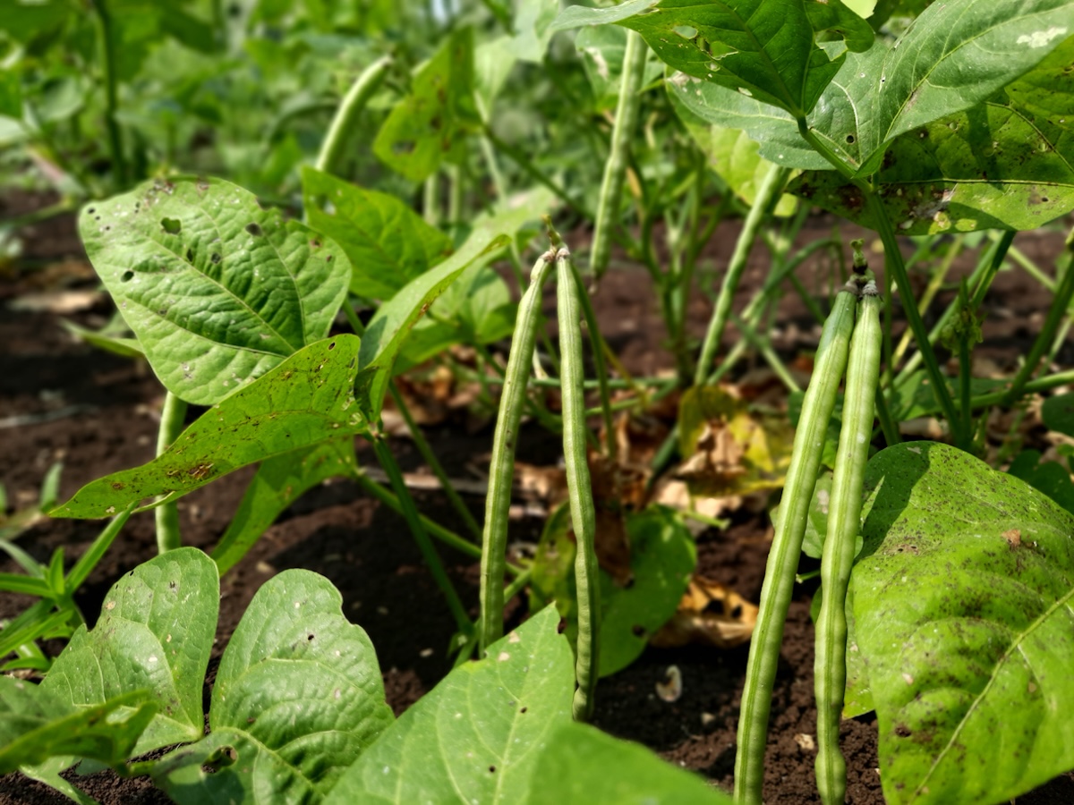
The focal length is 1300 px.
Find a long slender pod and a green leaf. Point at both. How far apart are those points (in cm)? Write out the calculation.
Long slender pod: at (578, 485), depth ~ 41.4 cm
Green leaf: at (242, 429), depth ~ 41.4 cm
Gap across the image ~ 10.8 cm
Depth gap = 41.4 - 41.4 = 0.0 cm
Total distance = sqrt(gap across the image**2 + depth gap**2) = sqrt(10.8**2 + 0.0**2) = 10.8 cm
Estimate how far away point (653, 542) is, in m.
0.547
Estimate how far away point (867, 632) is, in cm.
36.0
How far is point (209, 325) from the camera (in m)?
0.467
